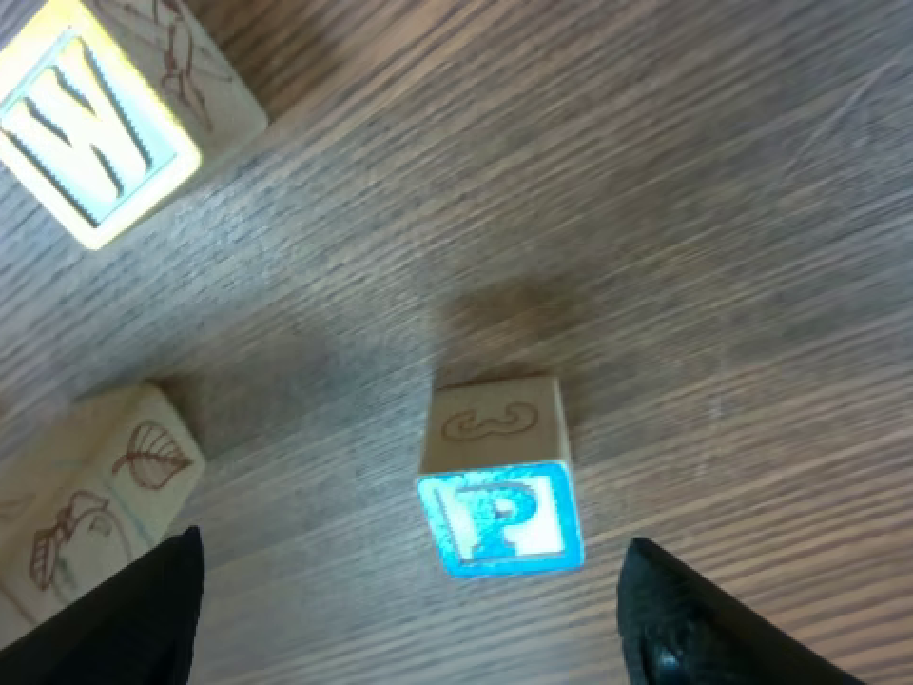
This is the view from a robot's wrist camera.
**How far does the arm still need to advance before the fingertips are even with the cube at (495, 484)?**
Roughly 2.5 centimetres.

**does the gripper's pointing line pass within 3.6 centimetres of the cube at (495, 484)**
Yes.

